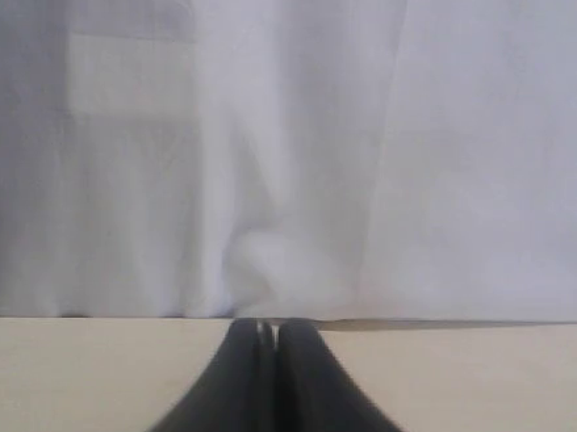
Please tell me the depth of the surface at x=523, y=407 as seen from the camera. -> ~56.1 centimetres
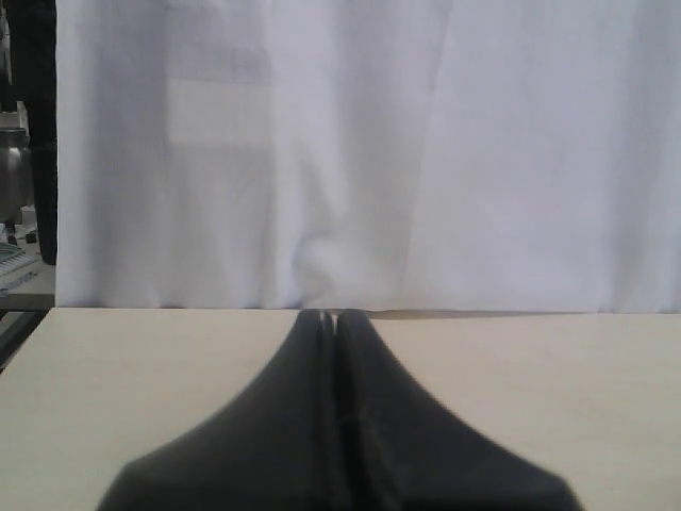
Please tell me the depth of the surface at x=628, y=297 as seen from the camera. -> ~73.3 centimetres
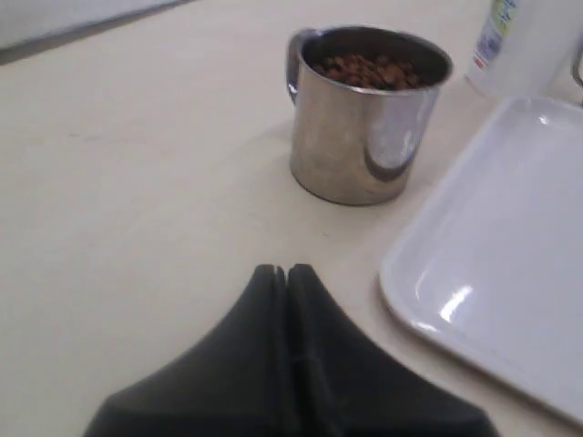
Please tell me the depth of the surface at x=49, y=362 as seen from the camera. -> ~18.1 centimetres
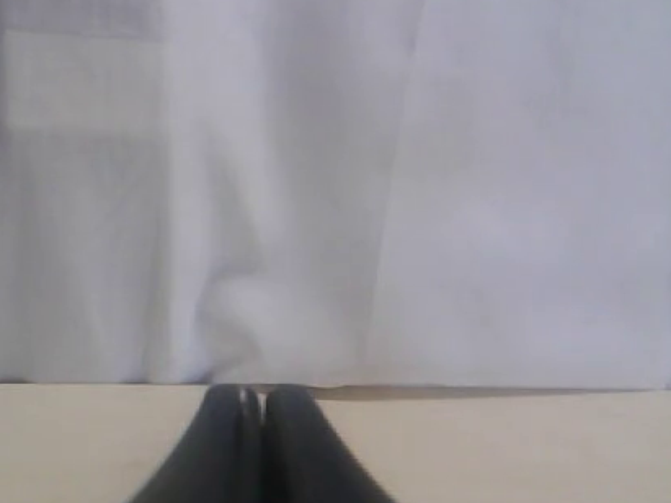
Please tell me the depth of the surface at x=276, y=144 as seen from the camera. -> ~61.4 centimetres
